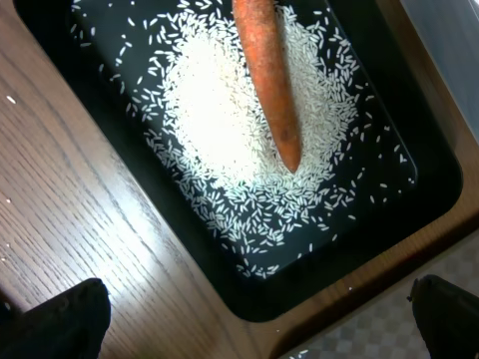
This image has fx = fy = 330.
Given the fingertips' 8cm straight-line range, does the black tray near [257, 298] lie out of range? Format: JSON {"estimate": true}
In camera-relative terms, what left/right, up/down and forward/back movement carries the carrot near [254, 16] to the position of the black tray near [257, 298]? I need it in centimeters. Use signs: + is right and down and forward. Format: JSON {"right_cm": 0, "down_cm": 20, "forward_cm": 5}
